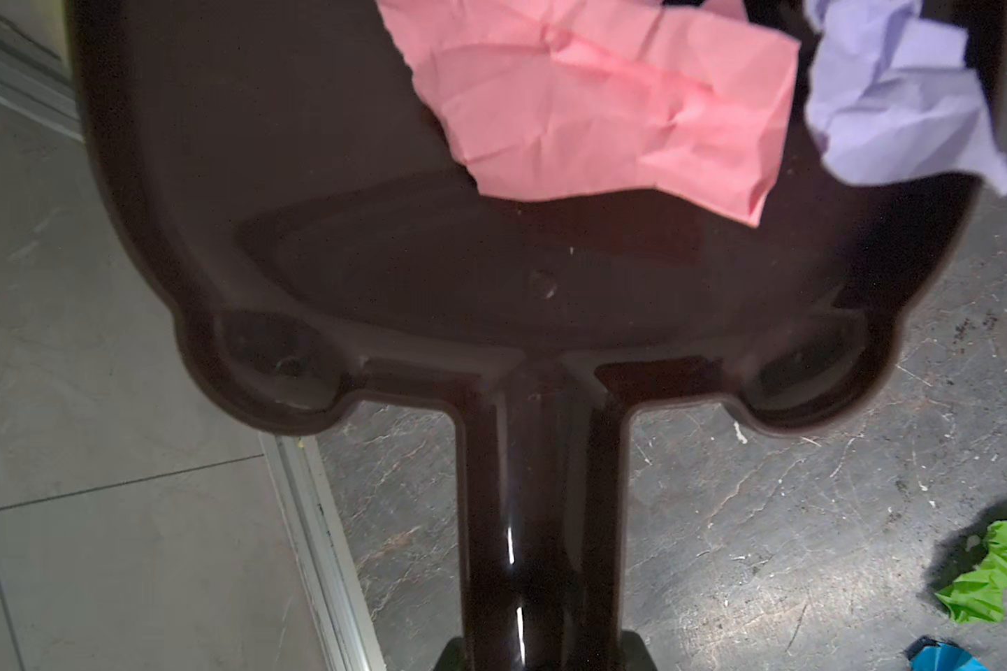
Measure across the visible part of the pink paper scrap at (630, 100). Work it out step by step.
Real span ≈ 6.6 cm
Edge pixels: (413, 77), (788, 118)
Span in pixels = sqrt((788 - 413)^2 + (118 - 77)^2) = 377 px
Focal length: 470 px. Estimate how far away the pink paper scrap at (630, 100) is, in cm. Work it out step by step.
Distance from the camera = focal length * real span / span in pixels = 470 * 6.6 / 377 = 8.2 cm
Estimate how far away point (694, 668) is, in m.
0.381
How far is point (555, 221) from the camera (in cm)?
8.9
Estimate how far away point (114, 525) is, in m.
0.323
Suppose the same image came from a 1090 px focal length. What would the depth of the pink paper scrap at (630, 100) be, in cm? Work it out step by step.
Distance from the camera = focal length * real span / span in pixels = 1090 * 6.6 / 377 = 19.1 cm
